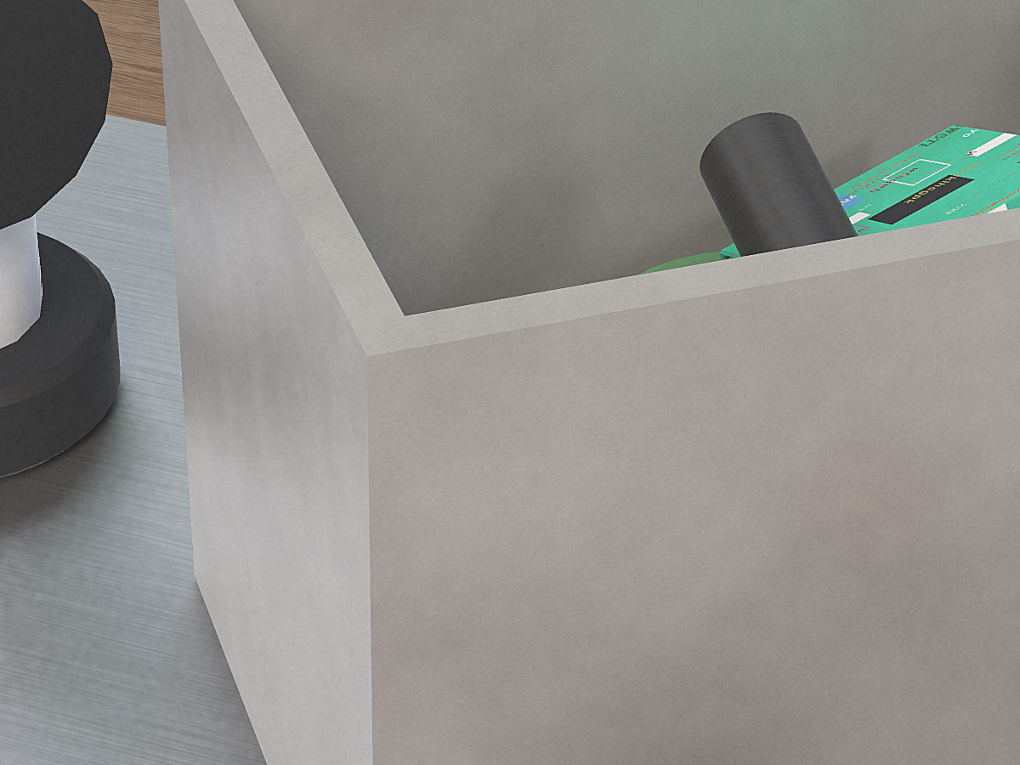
From the viewpoint of this photo, the surface at x=847, y=659 is 683mm away.
The surface at x=956, y=541 and the surface at x=847, y=659 are 41mm apart.
Taking depth into account, the surface at x=764, y=437 and the surface at x=324, y=402 are 101mm apart.
Relative to the camera, the surface at x=956, y=541 sits at a depth of 672mm.
